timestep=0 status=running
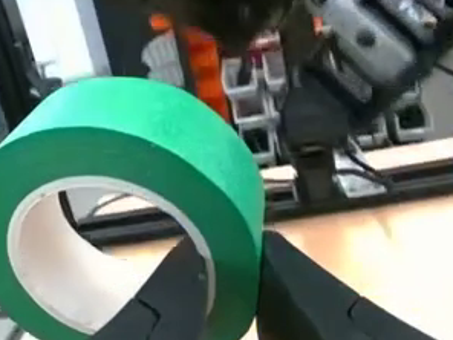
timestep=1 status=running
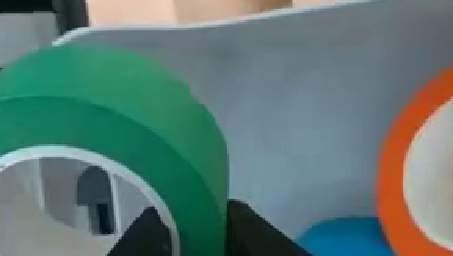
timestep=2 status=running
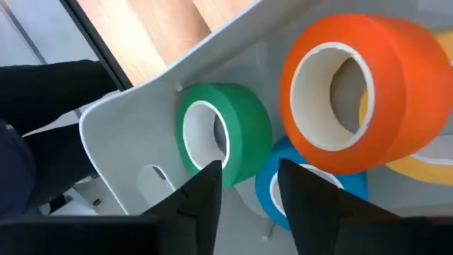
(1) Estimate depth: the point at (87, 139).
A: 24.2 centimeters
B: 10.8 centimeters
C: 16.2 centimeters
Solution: B: 10.8 centimeters
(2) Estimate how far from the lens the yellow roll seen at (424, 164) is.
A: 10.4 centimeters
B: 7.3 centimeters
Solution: A: 10.4 centimeters
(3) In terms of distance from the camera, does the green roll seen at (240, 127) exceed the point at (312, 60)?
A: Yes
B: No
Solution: A: Yes
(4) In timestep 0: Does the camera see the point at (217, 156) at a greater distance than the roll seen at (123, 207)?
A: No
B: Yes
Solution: A: No
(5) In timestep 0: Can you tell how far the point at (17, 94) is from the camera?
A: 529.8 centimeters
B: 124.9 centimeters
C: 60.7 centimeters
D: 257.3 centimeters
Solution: C: 60.7 centimeters
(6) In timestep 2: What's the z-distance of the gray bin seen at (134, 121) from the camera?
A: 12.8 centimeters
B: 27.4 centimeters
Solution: A: 12.8 centimeters
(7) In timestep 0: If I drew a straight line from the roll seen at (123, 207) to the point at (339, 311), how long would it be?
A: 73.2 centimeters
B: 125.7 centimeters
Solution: A: 73.2 centimeters
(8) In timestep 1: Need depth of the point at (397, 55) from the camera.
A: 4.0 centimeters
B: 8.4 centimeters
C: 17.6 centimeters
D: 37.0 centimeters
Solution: C: 17.6 centimeters
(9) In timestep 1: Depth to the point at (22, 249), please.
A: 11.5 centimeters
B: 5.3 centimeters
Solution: A: 11.5 centimeters
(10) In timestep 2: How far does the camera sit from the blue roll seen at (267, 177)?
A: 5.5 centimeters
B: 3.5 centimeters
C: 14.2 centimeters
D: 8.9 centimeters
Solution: C: 14.2 centimeters
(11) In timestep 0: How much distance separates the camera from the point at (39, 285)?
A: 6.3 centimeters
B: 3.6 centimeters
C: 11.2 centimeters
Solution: C: 11.2 centimeters
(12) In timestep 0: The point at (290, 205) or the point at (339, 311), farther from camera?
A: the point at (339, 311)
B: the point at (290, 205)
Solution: B: the point at (290, 205)
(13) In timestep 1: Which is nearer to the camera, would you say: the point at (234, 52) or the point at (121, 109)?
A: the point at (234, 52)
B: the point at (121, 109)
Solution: B: the point at (121, 109)
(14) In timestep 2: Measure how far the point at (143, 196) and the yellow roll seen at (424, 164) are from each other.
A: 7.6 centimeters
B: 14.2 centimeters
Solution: B: 14.2 centimeters
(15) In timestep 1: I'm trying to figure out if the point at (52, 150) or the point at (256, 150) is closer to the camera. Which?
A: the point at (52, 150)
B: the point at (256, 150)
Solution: A: the point at (52, 150)
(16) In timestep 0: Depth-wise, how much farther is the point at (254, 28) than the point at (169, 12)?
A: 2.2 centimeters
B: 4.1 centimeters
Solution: A: 2.2 centimeters
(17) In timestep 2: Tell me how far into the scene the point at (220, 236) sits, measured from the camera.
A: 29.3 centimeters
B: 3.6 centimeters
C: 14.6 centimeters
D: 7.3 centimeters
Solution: C: 14.6 centimeters
